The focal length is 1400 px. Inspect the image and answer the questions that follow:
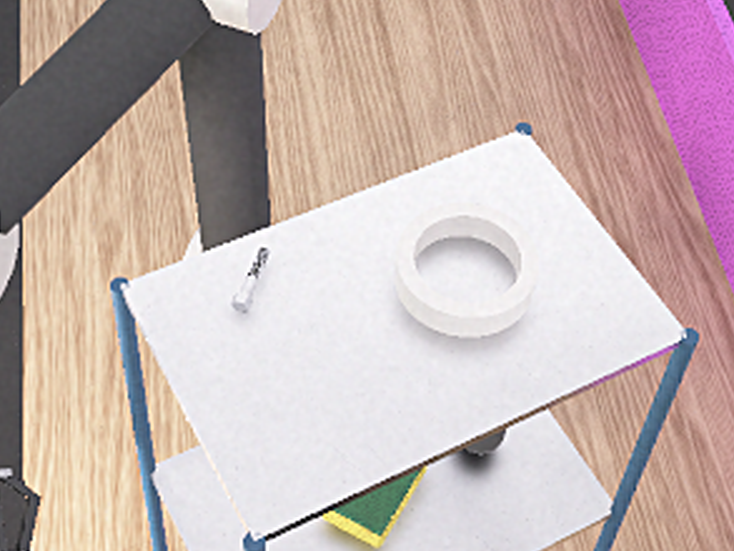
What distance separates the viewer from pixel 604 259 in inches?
39.88

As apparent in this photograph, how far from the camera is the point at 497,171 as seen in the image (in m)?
1.057

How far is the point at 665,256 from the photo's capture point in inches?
66.93

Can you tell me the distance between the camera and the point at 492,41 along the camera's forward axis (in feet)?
6.256

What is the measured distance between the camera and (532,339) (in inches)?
38.13

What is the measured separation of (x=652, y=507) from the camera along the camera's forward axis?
4.920ft

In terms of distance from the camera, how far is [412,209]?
103.2cm

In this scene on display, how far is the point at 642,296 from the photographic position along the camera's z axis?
99.5cm

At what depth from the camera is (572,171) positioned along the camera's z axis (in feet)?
5.820
